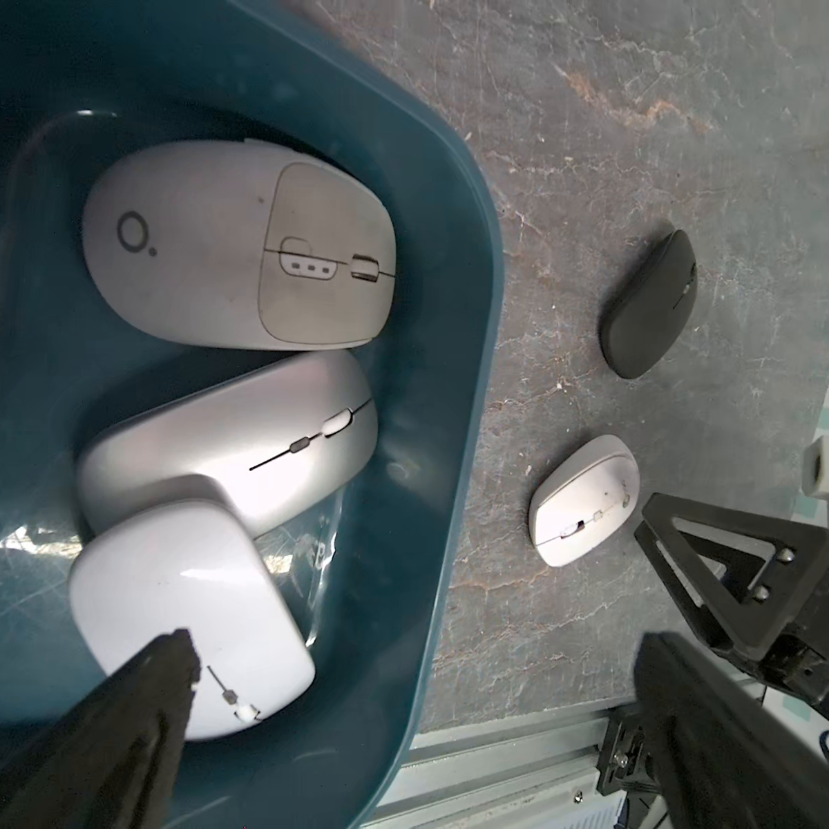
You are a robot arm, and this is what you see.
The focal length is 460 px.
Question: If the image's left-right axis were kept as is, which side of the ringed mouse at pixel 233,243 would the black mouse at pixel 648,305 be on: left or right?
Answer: right

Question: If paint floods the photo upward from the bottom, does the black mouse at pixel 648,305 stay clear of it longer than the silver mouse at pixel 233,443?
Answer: yes

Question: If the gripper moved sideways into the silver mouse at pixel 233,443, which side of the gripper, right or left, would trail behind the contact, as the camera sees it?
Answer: right

